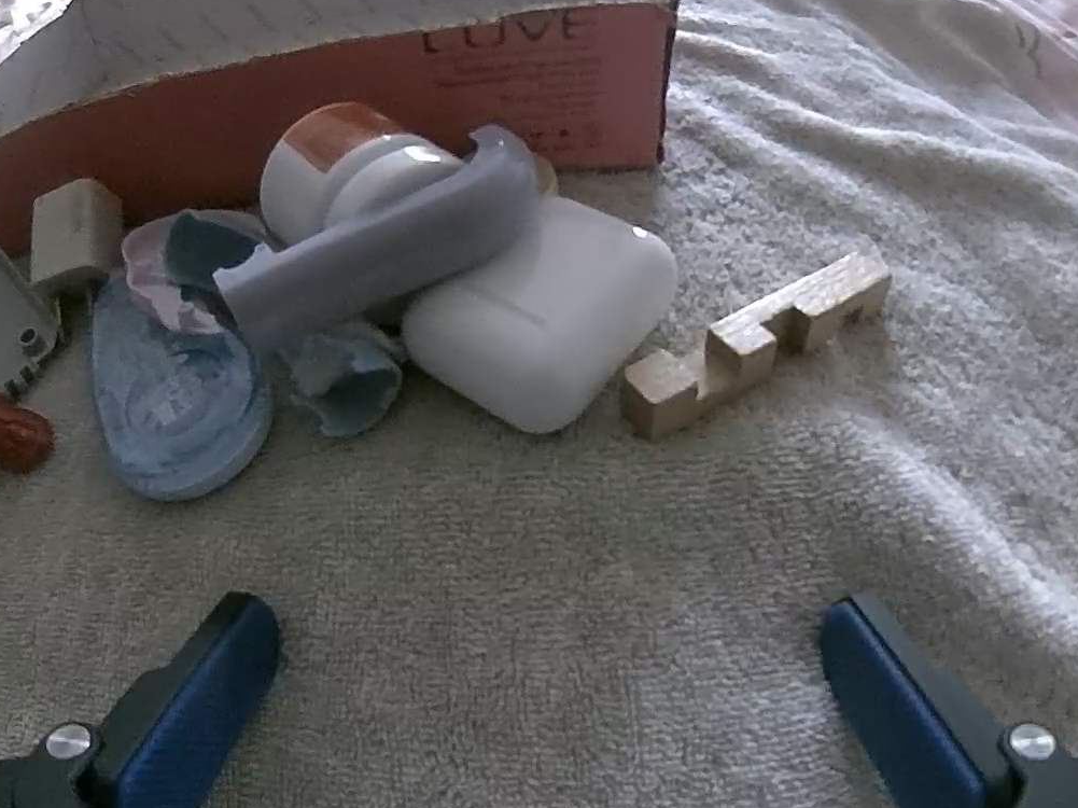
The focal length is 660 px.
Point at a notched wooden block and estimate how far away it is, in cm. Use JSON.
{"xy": [666, 391], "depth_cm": 12.2}
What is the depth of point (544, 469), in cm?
12.5
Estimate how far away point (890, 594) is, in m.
0.105
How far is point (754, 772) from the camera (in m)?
0.090
